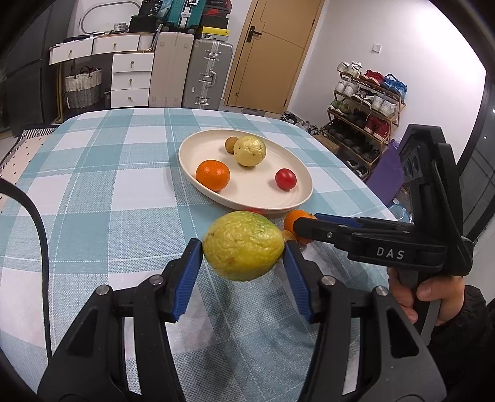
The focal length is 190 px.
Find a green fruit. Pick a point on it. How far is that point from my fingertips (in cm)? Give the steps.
Where the fingertips would meet: pixel (241, 243), depth ≈ 13.1 cm
Green fruit: pixel (243, 245), depth ≈ 10.4 cm
Ahead = object depth - fingertip depth = 10.4 - 13.1 = -2.7 cm
Right of the fingertips ≈ 0.1 cm
Down from the fingertips ≈ -0.6 cm
Distance = sqrt(ahead^2 + right^2 + down^2) = sqrt((-2.7)^2 + 0.1^2 + (-0.6)^2) = 2.8 cm
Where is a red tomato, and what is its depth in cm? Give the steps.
Pixel: (286, 179)
Edge pixels: (277, 171), (293, 187)
Apparent size = sqrt((293 - 277)^2 + (187 - 171)^2) = 23 px
True size ≈ 3.5 cm
Depth = focal length * true size / apparent size = 190 * 3.5 / 23 = 28.9 cm
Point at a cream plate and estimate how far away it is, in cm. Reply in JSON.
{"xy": [251, 187], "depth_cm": 27.8}
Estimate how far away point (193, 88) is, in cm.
162.9
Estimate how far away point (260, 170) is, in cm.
32.1
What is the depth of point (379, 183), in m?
1.449
